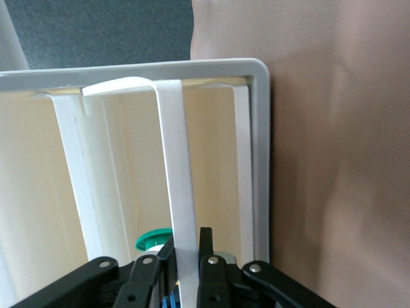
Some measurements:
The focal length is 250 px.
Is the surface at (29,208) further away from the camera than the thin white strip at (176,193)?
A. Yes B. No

A

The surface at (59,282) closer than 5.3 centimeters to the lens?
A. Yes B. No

B

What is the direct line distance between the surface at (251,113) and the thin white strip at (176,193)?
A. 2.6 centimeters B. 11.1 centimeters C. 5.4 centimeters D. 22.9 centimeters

B

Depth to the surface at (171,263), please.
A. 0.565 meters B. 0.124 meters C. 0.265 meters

B

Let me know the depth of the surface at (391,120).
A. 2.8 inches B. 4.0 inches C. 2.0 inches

B

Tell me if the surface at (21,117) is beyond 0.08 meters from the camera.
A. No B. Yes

B

